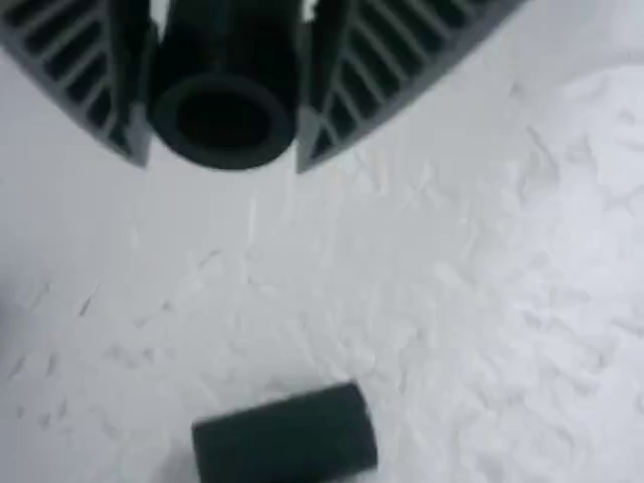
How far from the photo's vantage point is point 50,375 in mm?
247

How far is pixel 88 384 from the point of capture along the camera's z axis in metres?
0.247

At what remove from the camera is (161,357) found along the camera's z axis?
9.47 inches

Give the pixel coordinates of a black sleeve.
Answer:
(226, 121)

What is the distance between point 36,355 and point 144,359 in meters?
0.058

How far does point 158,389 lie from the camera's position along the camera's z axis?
0.809 ft

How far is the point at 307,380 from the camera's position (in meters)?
0.240

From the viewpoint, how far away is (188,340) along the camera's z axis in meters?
0.237

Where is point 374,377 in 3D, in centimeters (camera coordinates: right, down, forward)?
(3.1, 7.5, 23.9)

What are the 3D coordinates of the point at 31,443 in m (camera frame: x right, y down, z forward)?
(-0.162, 0.119, 0.260)

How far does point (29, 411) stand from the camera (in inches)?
10.00

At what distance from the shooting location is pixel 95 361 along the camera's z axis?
0.243 meters
